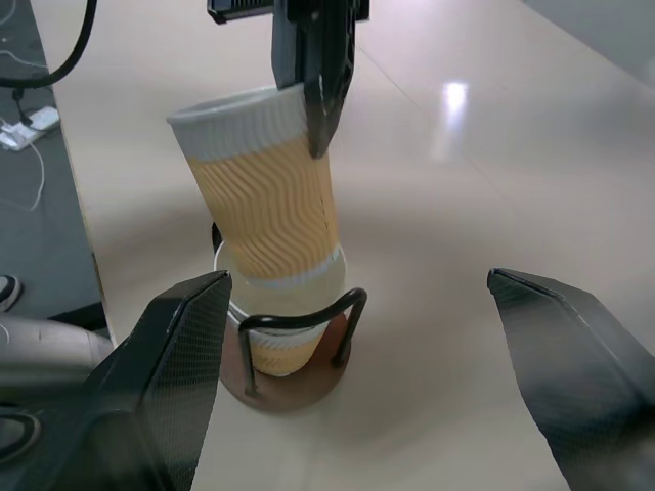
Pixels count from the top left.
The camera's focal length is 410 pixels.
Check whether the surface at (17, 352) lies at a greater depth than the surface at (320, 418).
Yes
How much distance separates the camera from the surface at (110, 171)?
38 centimeters
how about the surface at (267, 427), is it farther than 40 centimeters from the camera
No
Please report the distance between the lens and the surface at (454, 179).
42 centimeters
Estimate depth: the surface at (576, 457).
7 centimeters
